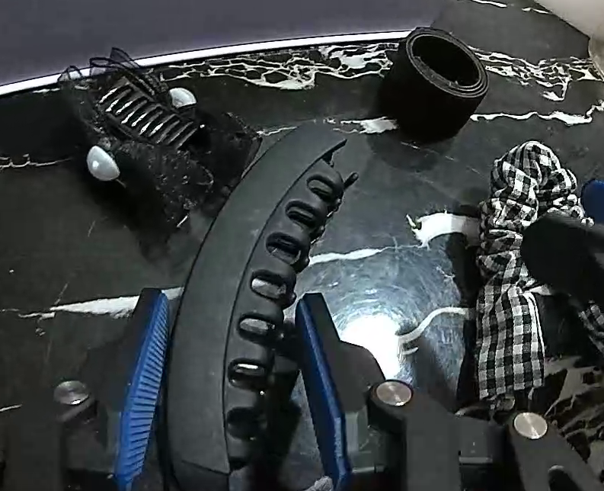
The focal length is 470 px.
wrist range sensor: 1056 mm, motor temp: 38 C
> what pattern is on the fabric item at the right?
black and white checks
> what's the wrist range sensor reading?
1056 mm
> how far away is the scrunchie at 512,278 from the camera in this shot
14.4 cm
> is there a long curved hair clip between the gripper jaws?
Yes, a long curved clip is between the jaws.
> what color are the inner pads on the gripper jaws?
The gripper pads are blue.
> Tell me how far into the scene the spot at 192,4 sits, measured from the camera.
15.3 cm
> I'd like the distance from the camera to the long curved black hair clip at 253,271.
12.4 cm
